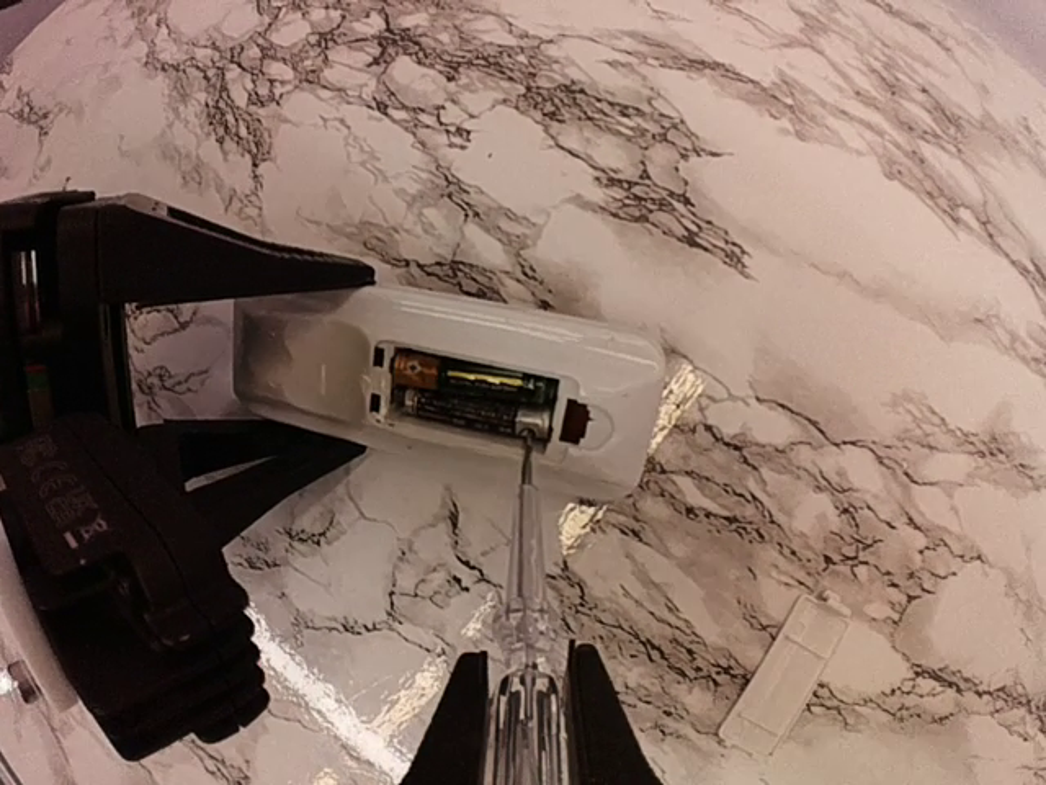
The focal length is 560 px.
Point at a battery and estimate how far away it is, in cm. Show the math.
Location: (502, 417)
Opposite edges: (401, 403), (551, 425)
Span in pixels = √((551 − 401)² + (425 − 403)²) = 152 px
Actual span ≈ 4.2 cm
Depth = focal length × actual span / span in pixels = 560 × 4.2 / 152 = 15.5 cm
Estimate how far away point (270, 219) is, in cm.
20.9
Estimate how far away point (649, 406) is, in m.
0.146
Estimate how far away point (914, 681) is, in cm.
15.1
